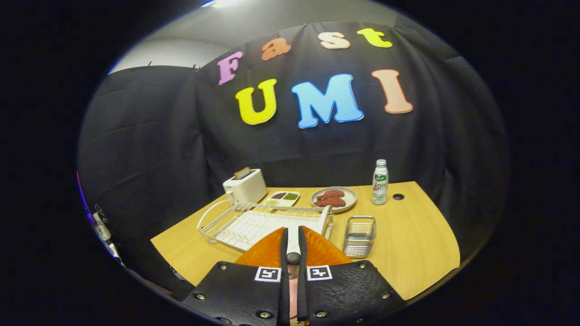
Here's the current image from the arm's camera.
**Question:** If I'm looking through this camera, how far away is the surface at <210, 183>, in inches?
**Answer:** 43.4 inches

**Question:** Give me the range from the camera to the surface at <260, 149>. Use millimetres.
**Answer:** 903 millimetres

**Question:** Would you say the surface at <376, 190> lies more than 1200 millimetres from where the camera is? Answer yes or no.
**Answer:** no

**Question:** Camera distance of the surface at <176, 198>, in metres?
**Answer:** 0.811 metres

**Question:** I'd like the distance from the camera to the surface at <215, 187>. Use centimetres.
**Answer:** 116.6 centimetres

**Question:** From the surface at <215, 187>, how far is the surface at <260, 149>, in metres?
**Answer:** 0.637 metres

